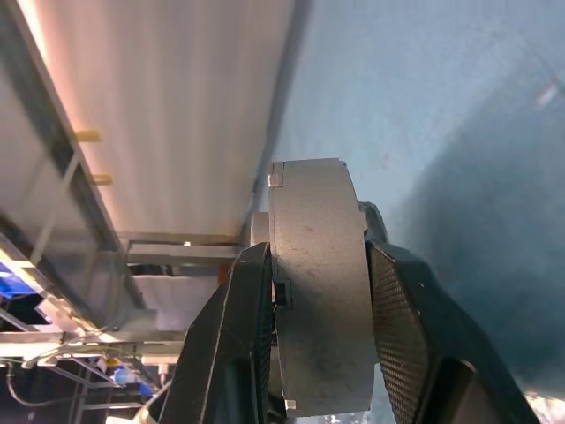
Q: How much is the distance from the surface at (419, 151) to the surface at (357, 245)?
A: 0.102 metres
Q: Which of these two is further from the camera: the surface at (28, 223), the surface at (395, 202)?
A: the surface at (28, 223)
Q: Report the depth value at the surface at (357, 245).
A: 0.089 metres
